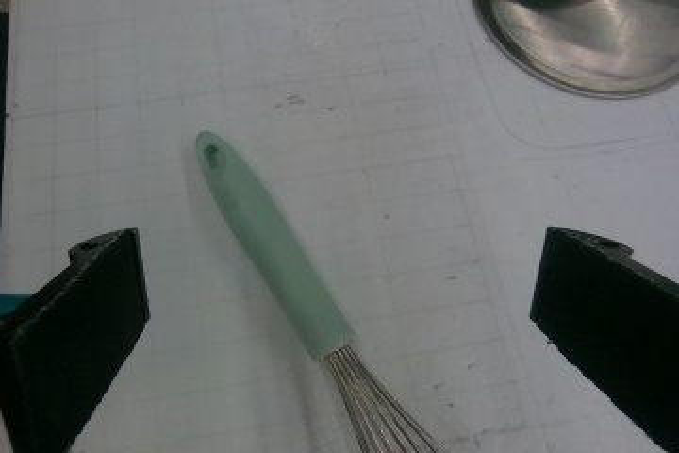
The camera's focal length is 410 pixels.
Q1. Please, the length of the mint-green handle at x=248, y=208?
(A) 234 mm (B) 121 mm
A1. B

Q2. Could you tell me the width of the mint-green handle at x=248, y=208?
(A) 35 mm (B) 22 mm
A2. B

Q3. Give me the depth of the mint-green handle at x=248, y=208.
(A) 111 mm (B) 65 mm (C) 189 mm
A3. C

